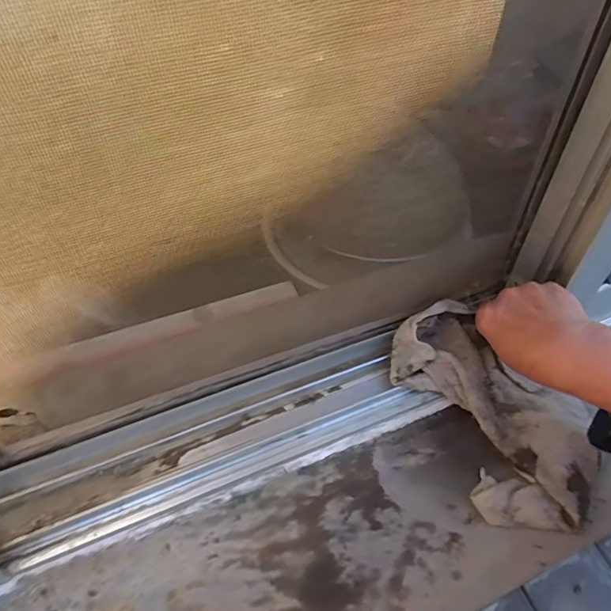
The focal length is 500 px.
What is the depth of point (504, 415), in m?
0.430
